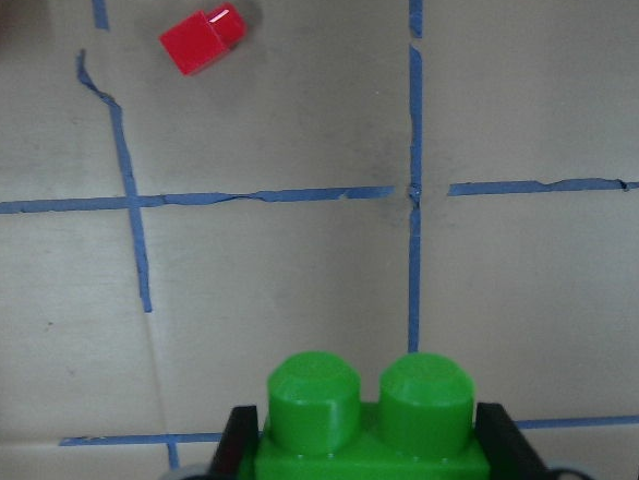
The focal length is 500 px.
Operator: please estimate depth for the spot at pixel (55, 40)
A: 40 centimetres
B: 24 centimetres
C: 69 centimetres
D: 14 centimetres
Robot: A
Operator: please estimate depth for the spot at pixel (344, 441)
A: 25 centimetres
B: 14 centimetres
C: 46 centimetres
Robot: B
Operator: please estimate depth for the spot at pixel (623, 64)
A: 98 centimetres
B: 41 centimetres
C: 63 centimetres
Robot: B
Operator: please estimate depth for the spot at pixel (83, 274)
A: 46 centimetres
B: 26 centimetres
Robot: A
